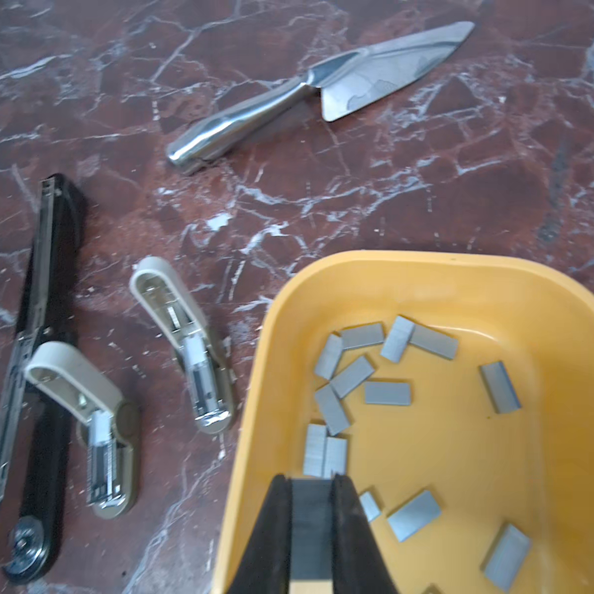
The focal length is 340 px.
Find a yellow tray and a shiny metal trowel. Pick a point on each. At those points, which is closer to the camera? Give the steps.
Yellow tray: pixel (555, 467), depth ≈ 17.6 cm
Shiny metal trowel: pixel (367, 73), depth ≈ 28.5 cm
Comparison: 17.6 < 28.5
Closer to the camera: yellow tray
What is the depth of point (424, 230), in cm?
24.7
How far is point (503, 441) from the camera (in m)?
0.190
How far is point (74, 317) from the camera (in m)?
0.277
